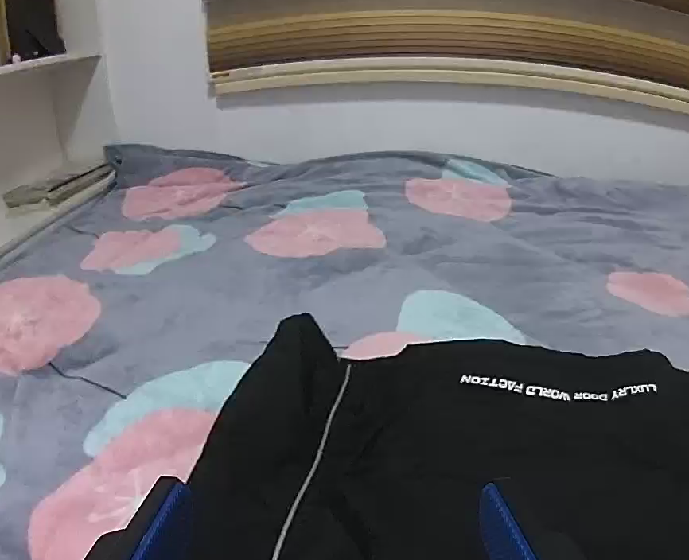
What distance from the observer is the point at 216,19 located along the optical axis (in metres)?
1.052

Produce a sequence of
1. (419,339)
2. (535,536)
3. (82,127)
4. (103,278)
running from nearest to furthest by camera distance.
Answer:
(535,536)
(419,339)
(103,278)
(82,127)

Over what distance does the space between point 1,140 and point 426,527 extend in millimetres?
1331

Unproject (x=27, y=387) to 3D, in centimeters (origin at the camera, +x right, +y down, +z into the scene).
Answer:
(-39.6, 12.0, 51.1)

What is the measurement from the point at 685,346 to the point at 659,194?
1.830 ft

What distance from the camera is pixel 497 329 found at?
0.602 m

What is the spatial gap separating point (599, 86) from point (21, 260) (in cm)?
127.1

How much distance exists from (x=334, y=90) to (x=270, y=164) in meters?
0.245

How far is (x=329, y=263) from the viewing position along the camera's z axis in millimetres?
768

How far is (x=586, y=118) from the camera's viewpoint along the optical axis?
1.010 m

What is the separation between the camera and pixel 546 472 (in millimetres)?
294

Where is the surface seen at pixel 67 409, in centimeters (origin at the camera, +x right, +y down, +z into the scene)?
(-31.2, 13.5, 47.6)

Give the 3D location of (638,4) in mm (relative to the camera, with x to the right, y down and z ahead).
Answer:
(649, -652, 838)

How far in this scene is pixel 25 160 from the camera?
1.131 m

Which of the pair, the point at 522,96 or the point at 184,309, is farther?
the point at 522,96

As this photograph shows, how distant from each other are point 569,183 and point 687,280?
0.393m

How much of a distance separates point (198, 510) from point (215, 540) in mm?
27

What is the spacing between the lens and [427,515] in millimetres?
275

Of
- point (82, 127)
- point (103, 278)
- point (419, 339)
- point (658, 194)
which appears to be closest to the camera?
point (419, 339)

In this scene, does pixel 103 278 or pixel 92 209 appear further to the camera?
pixel 92 209

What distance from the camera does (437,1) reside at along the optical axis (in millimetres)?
951

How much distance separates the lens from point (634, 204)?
92.5cm

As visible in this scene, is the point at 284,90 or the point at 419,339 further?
the point at 284,90
